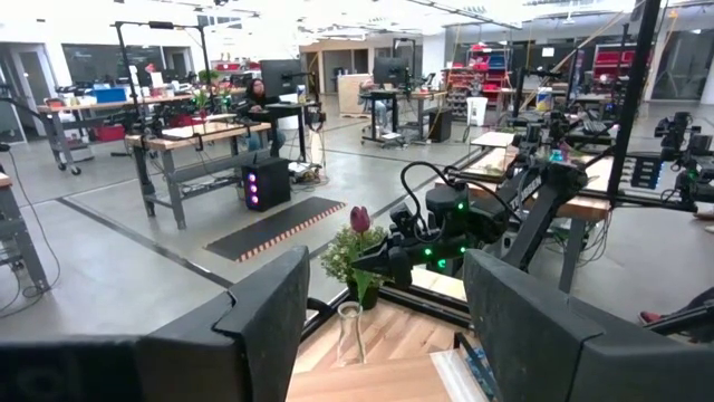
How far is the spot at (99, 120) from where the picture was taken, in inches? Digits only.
212.9
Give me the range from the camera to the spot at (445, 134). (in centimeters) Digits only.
585.2
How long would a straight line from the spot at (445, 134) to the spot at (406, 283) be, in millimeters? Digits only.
5577
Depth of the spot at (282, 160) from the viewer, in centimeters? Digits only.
396.1
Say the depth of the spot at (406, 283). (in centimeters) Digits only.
58.0
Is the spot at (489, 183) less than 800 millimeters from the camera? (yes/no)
no
